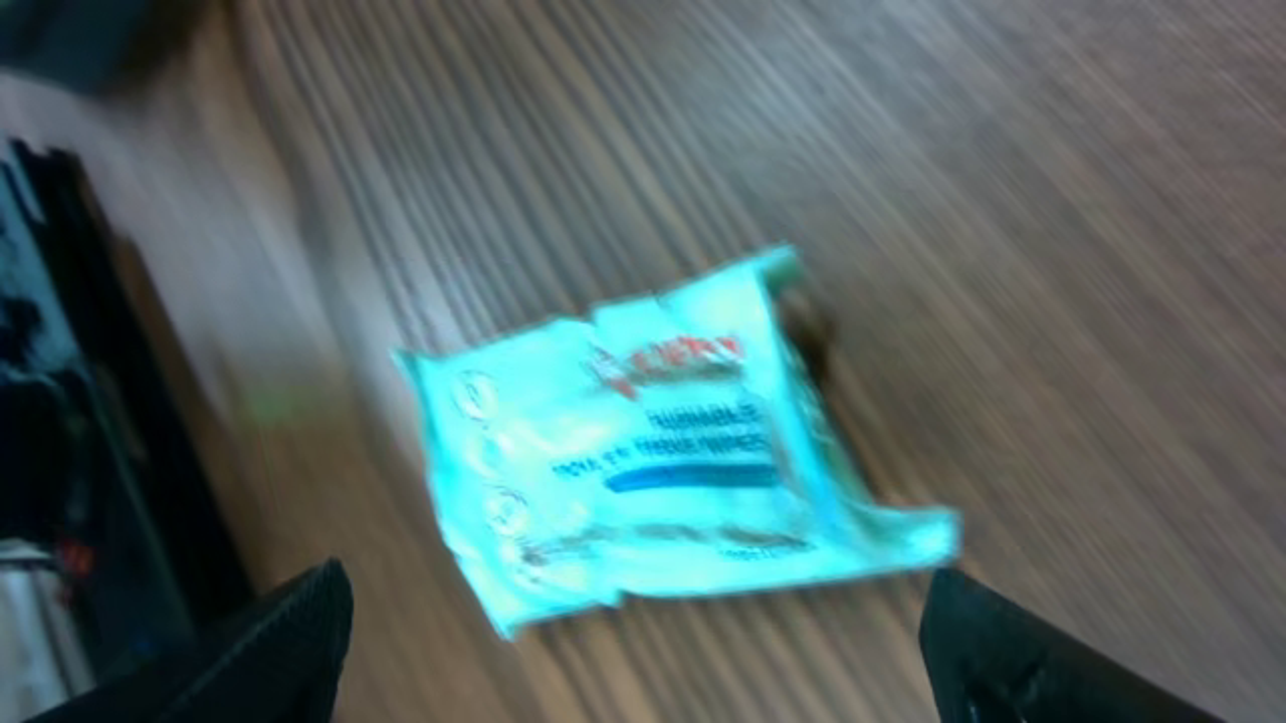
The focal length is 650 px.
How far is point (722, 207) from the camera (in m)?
0.172
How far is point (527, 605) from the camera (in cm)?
17.0
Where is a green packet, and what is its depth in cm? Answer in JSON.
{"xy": [646, 472], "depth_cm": 15.3}
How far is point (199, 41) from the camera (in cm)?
25.9
